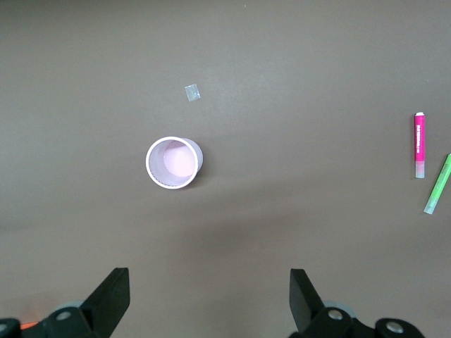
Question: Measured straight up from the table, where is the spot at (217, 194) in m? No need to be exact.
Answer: 0.00 m

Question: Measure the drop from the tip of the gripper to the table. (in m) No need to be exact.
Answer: 0.40 m

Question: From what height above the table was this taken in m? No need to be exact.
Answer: 0.56 m

